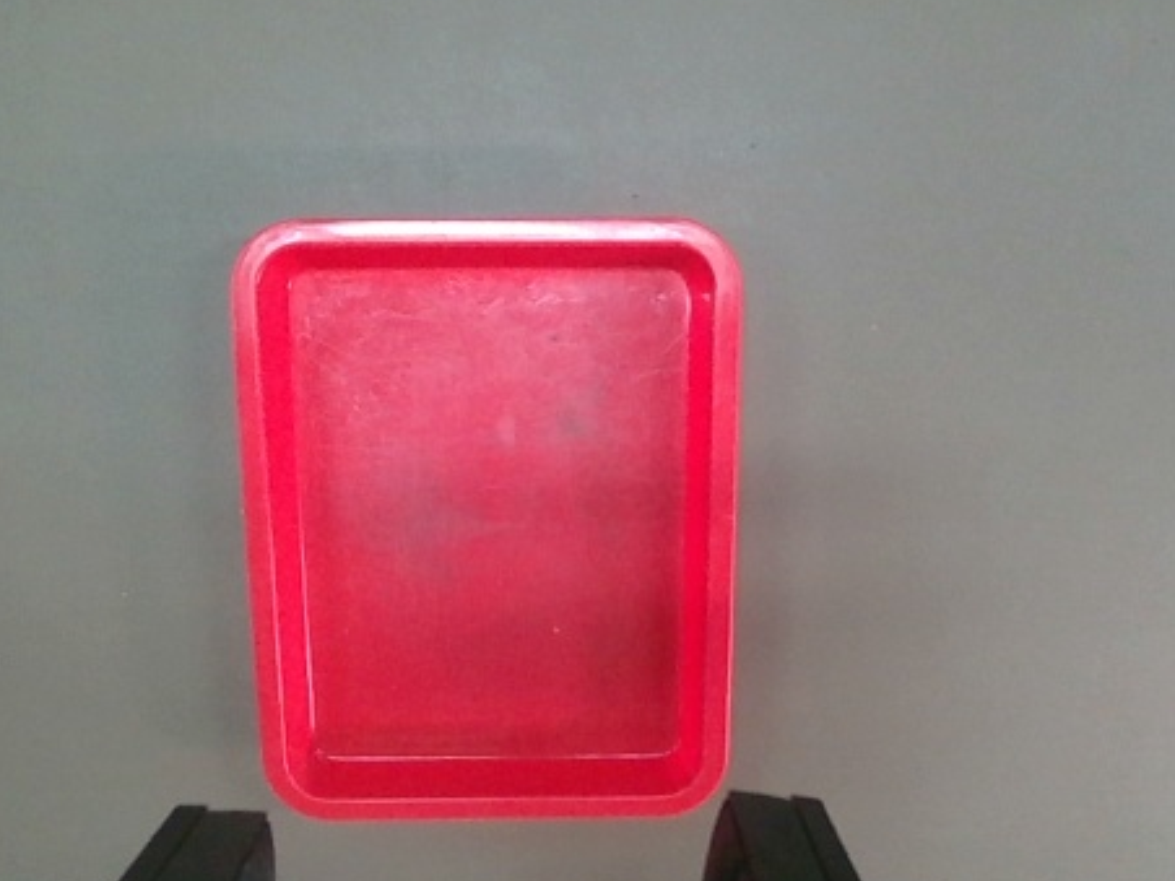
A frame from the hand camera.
<question>Not the length, the width: how wide is the red tray at <490, 406>?
1: 1223 mm
2: 264 mm
3: 568 mm</question>
<answer>2</answer>
